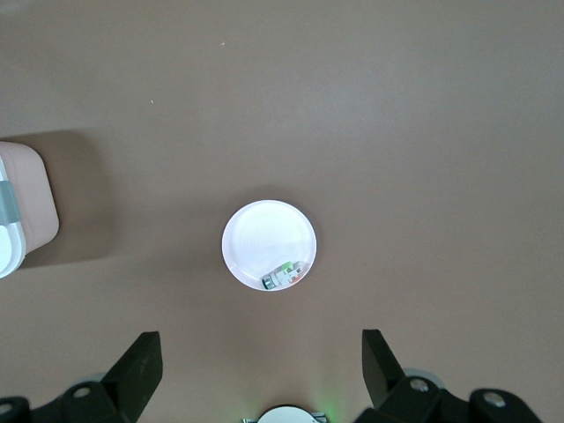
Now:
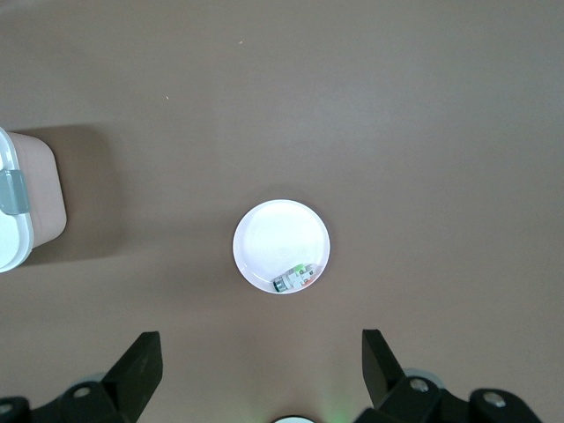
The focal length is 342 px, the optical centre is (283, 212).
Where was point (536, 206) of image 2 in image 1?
[519, 201]
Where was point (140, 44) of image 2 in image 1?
[122, 48]
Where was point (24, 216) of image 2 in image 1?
[15, 225]
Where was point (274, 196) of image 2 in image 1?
[260, 196]
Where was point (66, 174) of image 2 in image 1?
[56, 179]
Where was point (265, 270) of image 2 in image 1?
[254, 268]
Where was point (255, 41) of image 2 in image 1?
[237, 43]
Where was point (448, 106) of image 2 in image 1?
[432, 103]
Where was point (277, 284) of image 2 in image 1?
[265, 281]
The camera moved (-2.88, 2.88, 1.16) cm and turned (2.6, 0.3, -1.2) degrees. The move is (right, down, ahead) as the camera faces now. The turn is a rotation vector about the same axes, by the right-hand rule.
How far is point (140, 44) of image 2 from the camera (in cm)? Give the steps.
Match in image 1: (122, 48)
Lens distortion: small
With the camera's turn undone = (122, 48) rotated by (-2.6, -0.3, 1.2) degrees = (126, 63)
Disparity in y = 63 - 44 = 19 px
Pixels from centre = 63 - 212 = -149 px
Depth = (focal length * move down - pixels from centre * move ahead) / disparity = (342 * 2.88 - (-149) * 1.16) / 19 = (984.96 - (-172.84)) / 19 = 1157.8 / 19 = 60.9 cm
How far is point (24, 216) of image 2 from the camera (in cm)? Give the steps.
Match in image 1: (15, 225)
Lens distortion: small
With the camera's turn undone = (15, 225) rotated by (-2.6, -0.3, 1.2) degrees = (11, 235)
Disparity in y = 235 - 216 = 19 px
Pixels from centre = 235 - 212 = 23 px
Depth = (focal length * move down - pixels from centre * move ahead) / disparity = (342 * 2.88 - 23 * 1.16) / 19 = (984.96 - 26.68) / 19 = 958.28 / 19 = 50.4 cm
